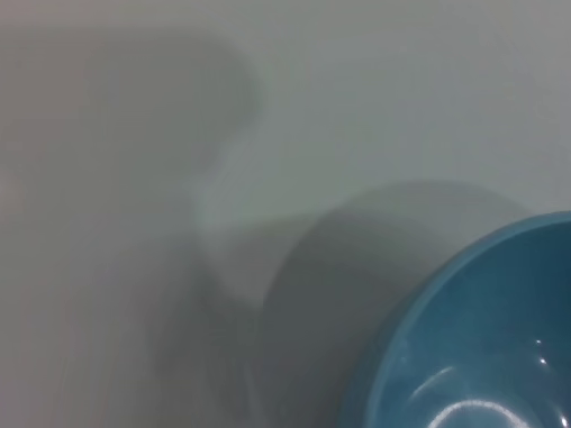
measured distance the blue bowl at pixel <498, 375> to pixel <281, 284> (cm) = 8
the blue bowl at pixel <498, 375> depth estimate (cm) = 23
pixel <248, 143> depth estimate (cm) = 23
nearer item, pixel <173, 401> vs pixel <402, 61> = pixel <173, 401>
